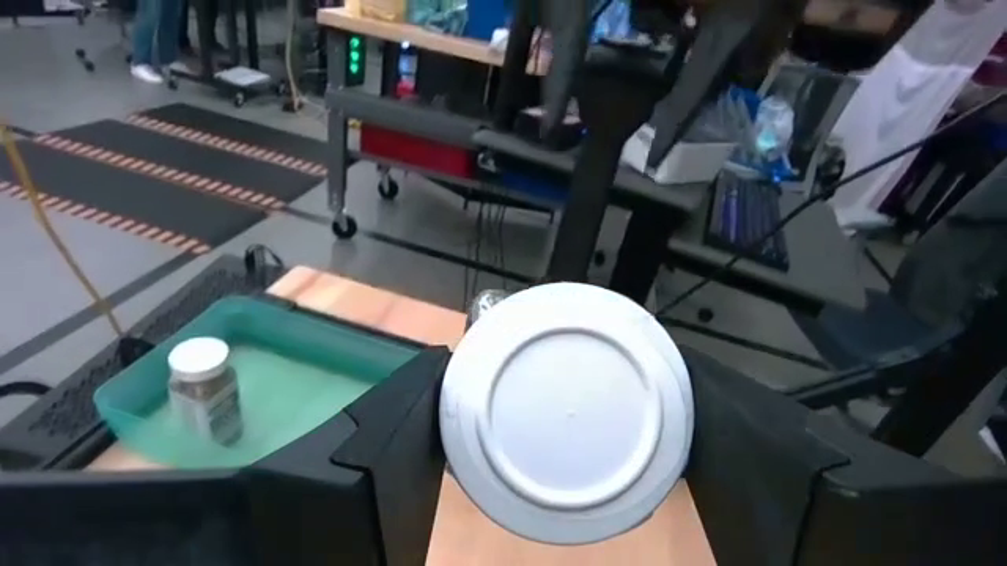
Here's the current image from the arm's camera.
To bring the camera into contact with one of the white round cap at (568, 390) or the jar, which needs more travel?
The jar
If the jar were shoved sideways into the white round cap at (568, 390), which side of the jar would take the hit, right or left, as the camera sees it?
Right
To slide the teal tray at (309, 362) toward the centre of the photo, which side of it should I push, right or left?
Left
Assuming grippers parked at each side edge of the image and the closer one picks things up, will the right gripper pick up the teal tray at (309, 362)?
No
